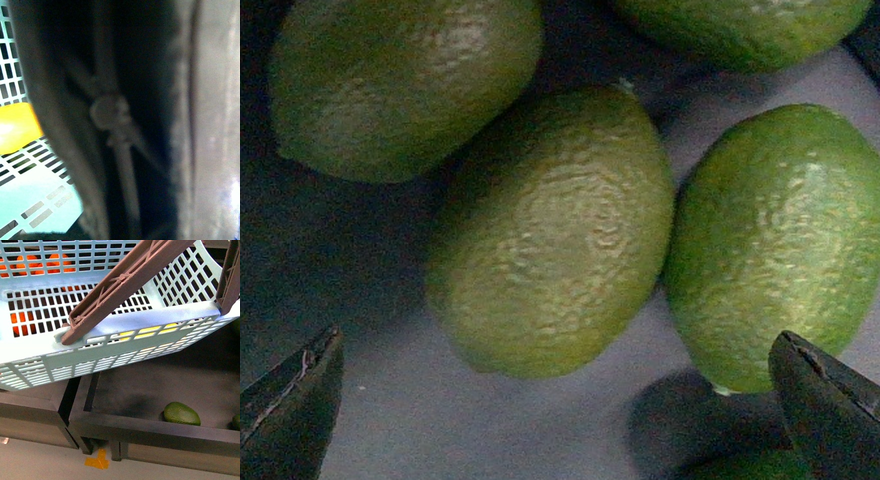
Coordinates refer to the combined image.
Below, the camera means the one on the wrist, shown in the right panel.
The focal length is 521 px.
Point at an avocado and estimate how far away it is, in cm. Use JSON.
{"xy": [552, 231], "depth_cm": 13.3}
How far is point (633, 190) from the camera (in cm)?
13.6
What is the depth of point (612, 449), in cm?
18.1
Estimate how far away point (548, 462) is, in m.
0.185
